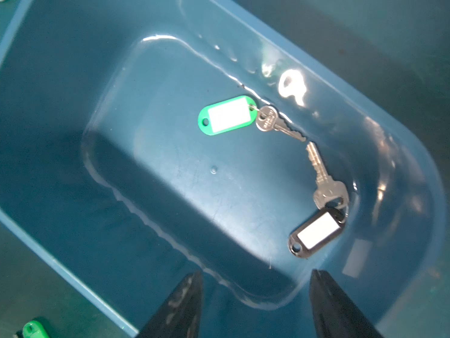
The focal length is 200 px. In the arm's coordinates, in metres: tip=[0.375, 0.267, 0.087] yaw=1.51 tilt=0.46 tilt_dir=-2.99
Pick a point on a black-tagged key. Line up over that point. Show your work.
Black-tagged key: at (323, 227)
Going straight down, the gripper lands at: (266, 240)
Error right in the image ≈ 0.043 m
Error up in the image ≈ 0.013 m
Image right, in the arm's axes = (cos(yaw), sin(yaw)) = (cos(1.51), sin(1.51)) = (0.061, 0.998)
Image up, in the arm's axes = (-sin(yaw), cos(yaw)) = (-0.998, 0.061)
Move = error right * image right + error up * image up = 0.043 * (0.061, 0.998) + 0.013 * (-0.998, 0.061) = (-0.010, 0.044) m
Goal = tip + move = (0.375, 0.267) + (-0.010, 0.044) = (0.365, 0.311) m
Distance to move = sqrt((-0.010)^2 + 0.044^2) = 0.045 m
Lined up before the move (within 0.02 m)? 0.045 >= 0.02, so no
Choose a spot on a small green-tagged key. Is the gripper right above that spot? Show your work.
Small green-tagged key: at (231, 115)
Going straight down, the gripper lands at: (266, 240)
Error right in the image ≈ -0.029 m
Error up in the image ≈ 0.094 m
Image right, in the arm's axes = (cos(yaw), sin(yaw)) = (cos(1.51), sin(1.51)) = (0.061, 0.998)
Image up, in the arm's axes = (-sin(yaw), cos(yaw)) = (-0.998, 0.061)
Move = error right * image right + error up * image up = -0.029 * (0.061, 0.998) + 0.094 * (-0.998, 0.061) = (-0.096, -0.023) m
Goal = tip + move = (0.375, 0.267) + (-0.096, -0.023) = (0.279, 0.244) m
Distance to move = sqrt((-0.096)^2 + (-0.023)^2) = 0.099 m
Lined up (within 0.02 m)? 0.099 >= 0.02, so no
